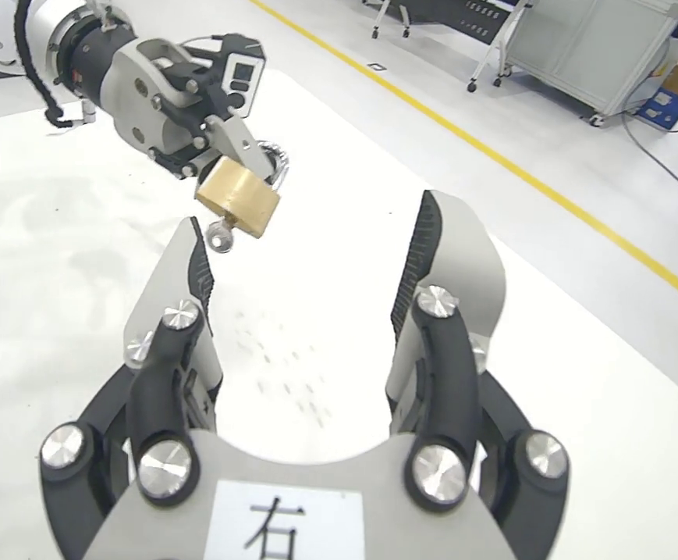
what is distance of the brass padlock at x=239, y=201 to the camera Approximately 0.200 m.
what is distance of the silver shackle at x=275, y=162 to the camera Approximately 0.243 m.
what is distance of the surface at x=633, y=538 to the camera Approximately 0.315 m.
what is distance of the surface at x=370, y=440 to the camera Approximately 0.314 m.
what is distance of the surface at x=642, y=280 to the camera Approximately 1.737 m.
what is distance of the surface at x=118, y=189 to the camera Approximately 0.409 m.
